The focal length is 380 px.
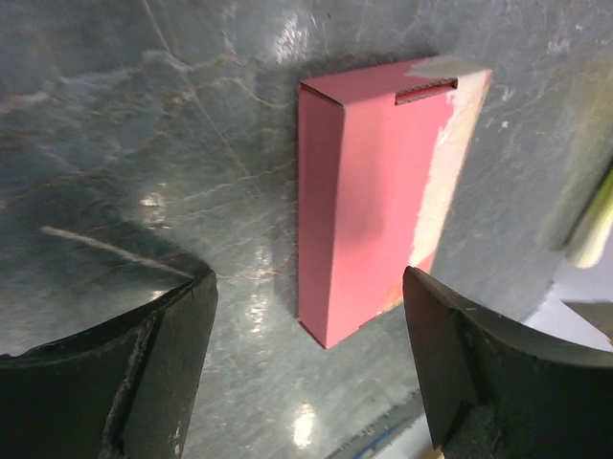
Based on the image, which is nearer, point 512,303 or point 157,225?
point 157,225

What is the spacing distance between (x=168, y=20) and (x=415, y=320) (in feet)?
0.38

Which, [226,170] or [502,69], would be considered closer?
[226,170]

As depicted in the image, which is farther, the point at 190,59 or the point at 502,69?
the point at 502,69

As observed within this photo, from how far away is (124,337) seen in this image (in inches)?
3.21

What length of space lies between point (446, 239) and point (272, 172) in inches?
7.35

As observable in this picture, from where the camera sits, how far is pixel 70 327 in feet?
0.40

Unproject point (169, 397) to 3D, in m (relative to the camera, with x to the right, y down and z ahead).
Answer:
(-0.039, 0.045, 0.100)

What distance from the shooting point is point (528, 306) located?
71.4 cm

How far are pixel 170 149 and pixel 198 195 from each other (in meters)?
0.02

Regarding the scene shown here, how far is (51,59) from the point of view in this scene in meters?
0.08

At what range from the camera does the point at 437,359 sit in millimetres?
107

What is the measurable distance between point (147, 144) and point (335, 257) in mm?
81

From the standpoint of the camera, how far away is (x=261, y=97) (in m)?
0.12

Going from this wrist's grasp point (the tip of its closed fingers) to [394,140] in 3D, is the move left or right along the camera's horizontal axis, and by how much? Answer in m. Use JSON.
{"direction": "right", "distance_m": 0.032}

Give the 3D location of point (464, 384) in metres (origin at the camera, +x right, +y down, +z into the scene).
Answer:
(0.036, 0.037, 0.089)

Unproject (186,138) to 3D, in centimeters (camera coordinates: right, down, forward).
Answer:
(-3.8, -2.8, 11.4)

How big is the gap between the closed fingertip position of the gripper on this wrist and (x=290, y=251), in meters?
0.03

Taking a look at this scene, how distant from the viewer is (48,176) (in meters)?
0.10

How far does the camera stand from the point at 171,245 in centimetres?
13.1

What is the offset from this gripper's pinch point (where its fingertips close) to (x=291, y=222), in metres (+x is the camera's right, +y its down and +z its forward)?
(-0.007, -0.023, 0.015)

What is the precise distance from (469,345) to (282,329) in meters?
0.13

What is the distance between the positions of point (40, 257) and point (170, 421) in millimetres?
59

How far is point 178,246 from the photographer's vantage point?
13.3 cm

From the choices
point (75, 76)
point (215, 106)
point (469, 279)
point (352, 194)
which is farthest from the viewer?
point (469, 279)

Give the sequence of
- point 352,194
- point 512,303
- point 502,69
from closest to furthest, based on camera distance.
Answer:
point 352,194 → point 502,69 → point 512,303

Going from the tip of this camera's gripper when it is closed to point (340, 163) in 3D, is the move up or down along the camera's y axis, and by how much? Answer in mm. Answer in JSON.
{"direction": "up", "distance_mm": 42}
